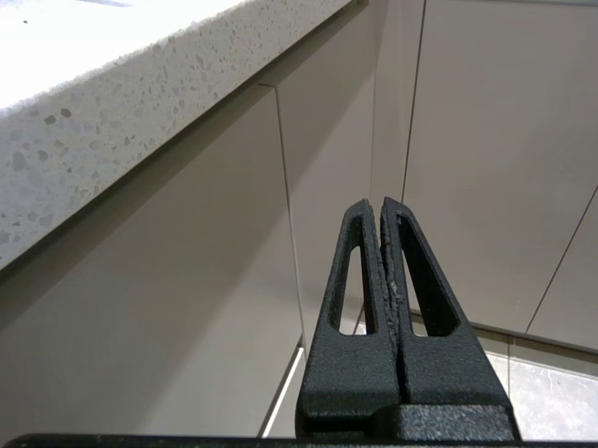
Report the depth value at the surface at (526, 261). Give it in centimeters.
About 78.4 cm
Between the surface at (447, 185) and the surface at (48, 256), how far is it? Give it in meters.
About 0.694 m
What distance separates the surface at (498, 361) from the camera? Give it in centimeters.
About 95.8 cm
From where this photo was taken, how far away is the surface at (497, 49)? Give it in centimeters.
About 58.3 cm
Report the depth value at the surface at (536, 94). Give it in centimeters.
About 59.6 cm
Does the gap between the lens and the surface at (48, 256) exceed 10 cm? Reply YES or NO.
YES
